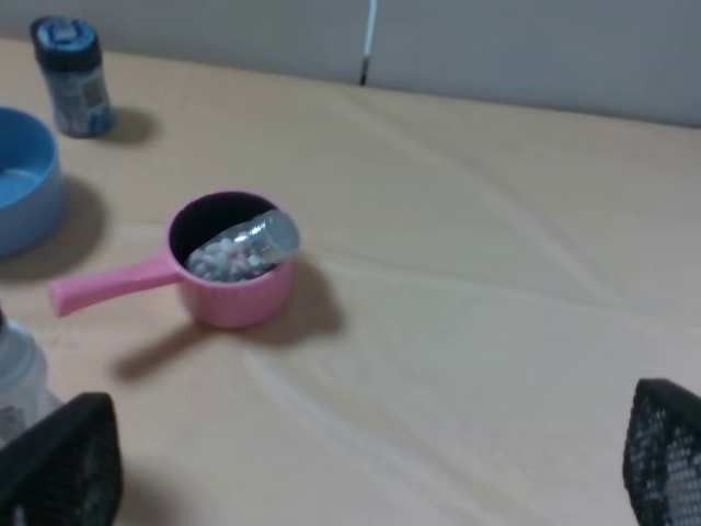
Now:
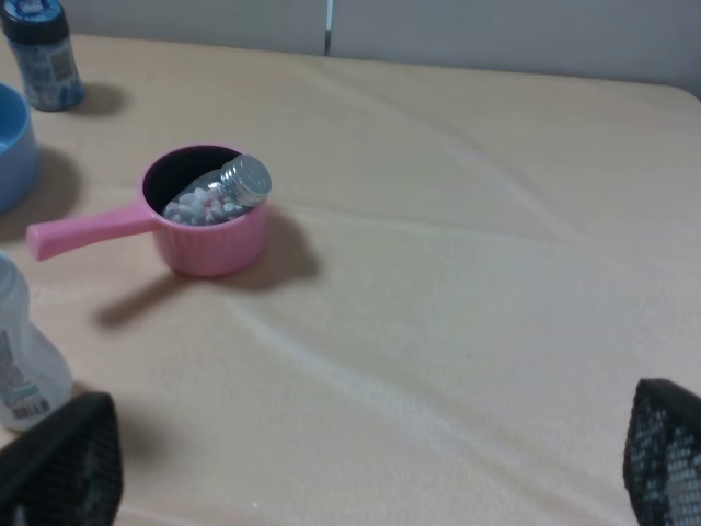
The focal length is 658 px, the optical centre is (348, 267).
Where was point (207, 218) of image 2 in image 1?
[232, 271]
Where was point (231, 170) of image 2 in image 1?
[260, 225]
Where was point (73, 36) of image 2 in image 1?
[106, 56]
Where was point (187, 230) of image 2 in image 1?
[211, 286]
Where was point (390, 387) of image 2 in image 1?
[410, 461]
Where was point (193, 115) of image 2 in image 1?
[223, 148]
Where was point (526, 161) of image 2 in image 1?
[562, 212]
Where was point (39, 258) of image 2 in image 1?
[60, 314]
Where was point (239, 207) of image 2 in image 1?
[265, 262]
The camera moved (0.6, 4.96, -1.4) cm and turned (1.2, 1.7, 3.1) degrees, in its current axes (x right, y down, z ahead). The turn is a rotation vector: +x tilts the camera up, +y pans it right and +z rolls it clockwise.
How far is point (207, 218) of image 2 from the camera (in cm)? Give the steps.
In image 1: (232, 271)
Lens distortion: small
With the camera's turn undone = (232, 271) rotated by (-1.2, -1.7, -3.1) degrees = (212, 292)
Disparity in y = 292 - 218 = 74 px
Pixels from centre = 292 - 267 = 25 px
Depth = (focal length × move down - pixels from centre × move ahead) / disparity = (658 × 4.96 - 25 × (-1.4)) / 74 = (3263.68 - (-35)) / 74 = 3298.68 / 74 = 44.6 cm
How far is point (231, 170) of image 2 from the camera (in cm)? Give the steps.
In image 1: (260, 225)
Lens distortion: small
With the camera's turn undone = (260, 225) rotated by (-1.2, -1.7, -3.1) degrees = (238, 244)
Disparity in y = 244 - 170 = 74 px
Pixels from centre = 244 - 267 = -23 px
Depth = (focal length × move down - pixels from centre × move ahead) / disparity = (658 × 4.96 - (-23) × (-1.4)) / 74 = (3263.68 - 32.2) / 74 = 3231.48 / 74 = 43.7 cm
